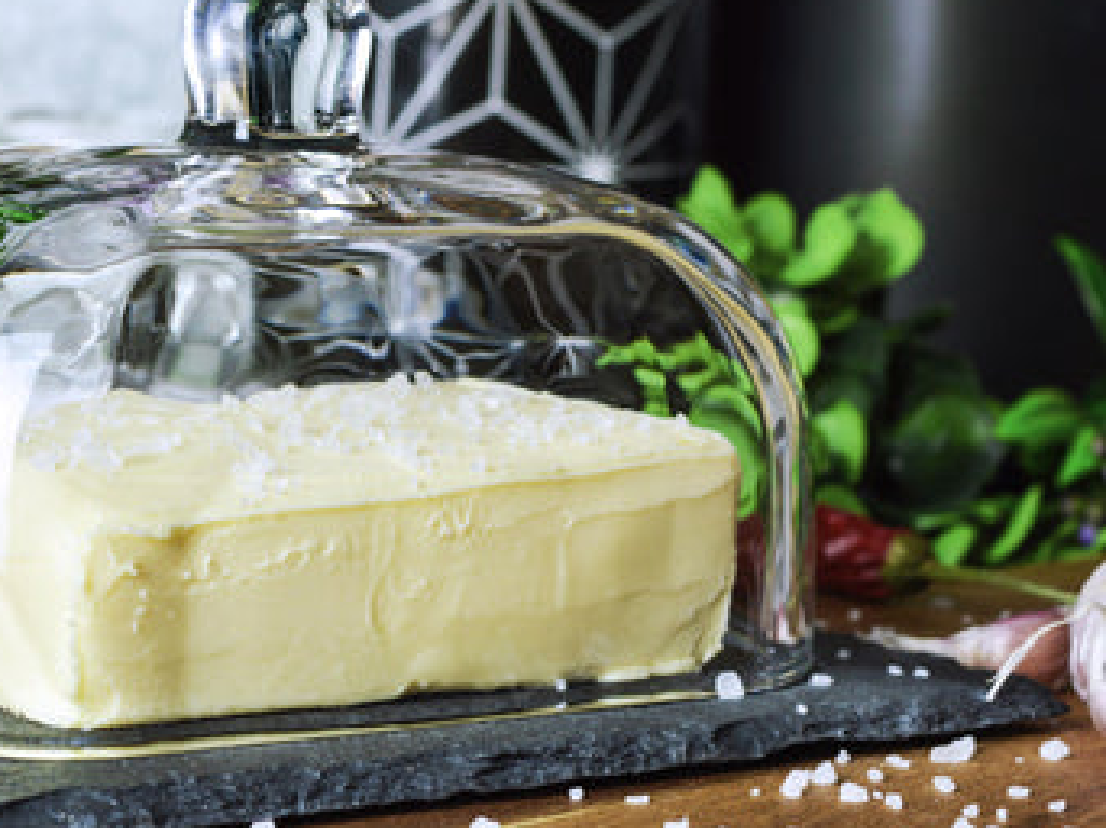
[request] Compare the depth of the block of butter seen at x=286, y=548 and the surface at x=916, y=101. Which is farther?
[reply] The surface at x=916, y=101, by depth.
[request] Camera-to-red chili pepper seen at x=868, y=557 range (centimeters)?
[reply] Its depth is about 57.5 cm.
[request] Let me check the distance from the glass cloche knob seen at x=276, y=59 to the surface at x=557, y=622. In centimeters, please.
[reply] ~8.9 cm
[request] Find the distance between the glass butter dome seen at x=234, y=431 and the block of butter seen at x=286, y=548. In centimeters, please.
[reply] That's roughly 2.7 cm.
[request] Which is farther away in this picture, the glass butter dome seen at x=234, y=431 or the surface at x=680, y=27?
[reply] Probably the surface at x=680, y=27.
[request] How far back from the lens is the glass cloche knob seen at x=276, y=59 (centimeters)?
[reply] 47.2 cm.
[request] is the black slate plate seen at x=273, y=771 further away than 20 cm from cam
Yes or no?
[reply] Yes.
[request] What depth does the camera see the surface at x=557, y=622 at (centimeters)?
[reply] Depth: 46.9 cm.
